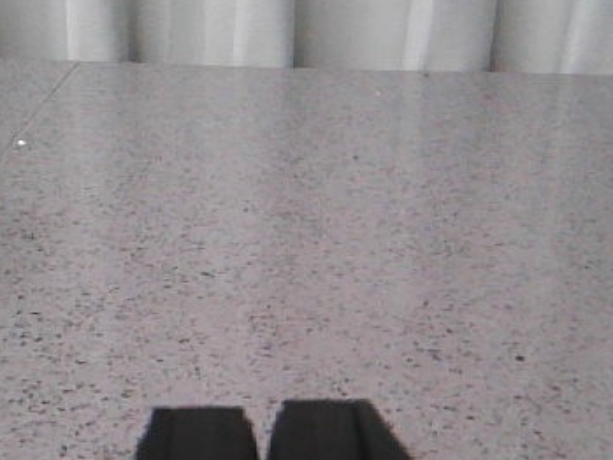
The camera's distance to pixel (267,345) comes out to 12.3 inches.
Judging by eye, pixel (288,37) is 27.3 inches from the camera.
Measured from the camera, pixel (457,18) is 27.4 inches away.
Between pixel (113,309) and pixel (566,457), the more distant from the lens is pixel (113,309).
The distance of pixel (457,18) from pixel (267,345) is about 18.0 inches.
Seen from the camera, pixel (350,327) lies at a depth of 12.9 inches.
From the viewpoint of this photo, pixel (269,367) is 11.8 inches away.
In the real scene, pixel (566,457) and pixel (269,367) are separated by 3.9 inches, point to point.
